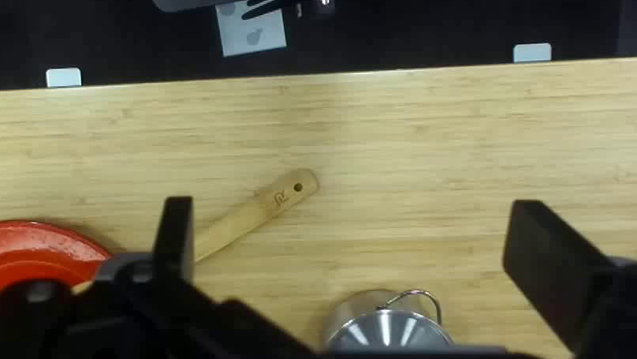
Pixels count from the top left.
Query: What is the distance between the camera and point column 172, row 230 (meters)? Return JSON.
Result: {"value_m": 0.134}
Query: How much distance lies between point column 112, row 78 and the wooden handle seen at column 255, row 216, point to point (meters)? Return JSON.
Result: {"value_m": 0.937}
